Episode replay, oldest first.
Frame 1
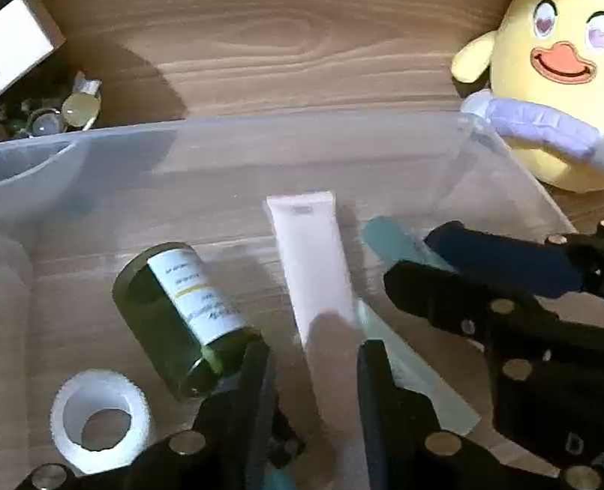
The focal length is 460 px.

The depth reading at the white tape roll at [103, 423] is 6 inches.
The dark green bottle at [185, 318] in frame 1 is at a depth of 6 inches.
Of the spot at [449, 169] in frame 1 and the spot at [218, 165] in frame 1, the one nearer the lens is the spot at [218, 165] in frame 1.
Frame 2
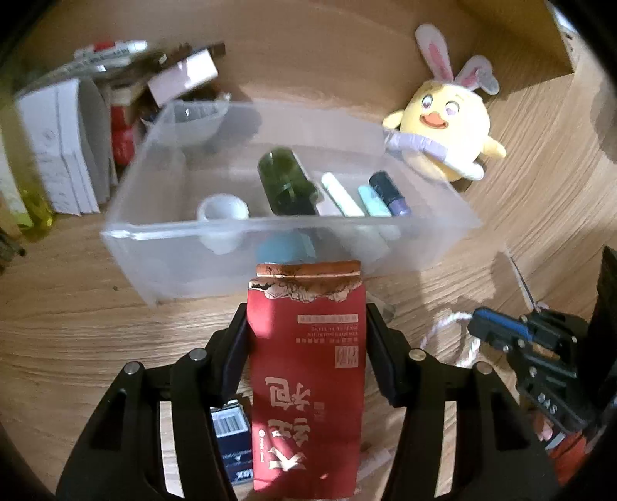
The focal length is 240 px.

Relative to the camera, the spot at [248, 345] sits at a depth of 4 inches.
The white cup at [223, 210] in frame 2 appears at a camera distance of 7 inches.
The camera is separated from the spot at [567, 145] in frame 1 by 10 inches.
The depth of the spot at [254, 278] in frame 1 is 9 inches.
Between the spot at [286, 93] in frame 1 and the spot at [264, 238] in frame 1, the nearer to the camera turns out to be the spot at [264, 238] in frame 1.
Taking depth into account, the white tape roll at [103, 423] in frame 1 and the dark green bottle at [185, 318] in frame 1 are 2 inches apart.
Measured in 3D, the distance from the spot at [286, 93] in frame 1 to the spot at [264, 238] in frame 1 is 6 inches.
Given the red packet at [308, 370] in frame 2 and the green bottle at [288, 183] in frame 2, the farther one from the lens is the green bottle.
